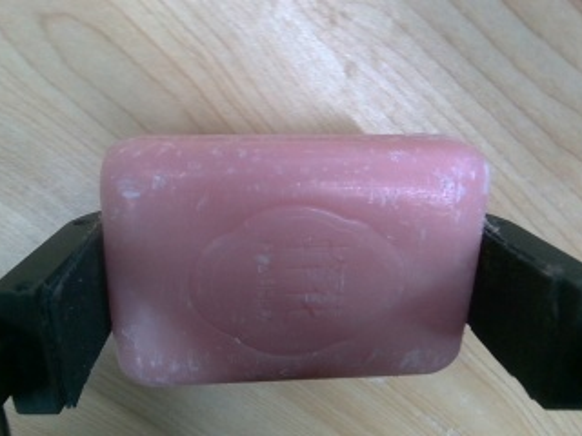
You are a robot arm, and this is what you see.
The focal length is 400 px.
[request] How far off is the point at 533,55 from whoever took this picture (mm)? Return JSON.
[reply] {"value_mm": 117}
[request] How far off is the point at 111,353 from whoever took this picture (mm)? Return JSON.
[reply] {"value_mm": 126}
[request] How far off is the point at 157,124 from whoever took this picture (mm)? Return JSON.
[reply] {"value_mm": 105}
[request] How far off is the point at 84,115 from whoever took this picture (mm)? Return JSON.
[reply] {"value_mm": 101}
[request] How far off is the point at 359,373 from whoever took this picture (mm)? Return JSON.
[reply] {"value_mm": 80}
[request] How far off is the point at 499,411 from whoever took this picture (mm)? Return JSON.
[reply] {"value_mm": 167}
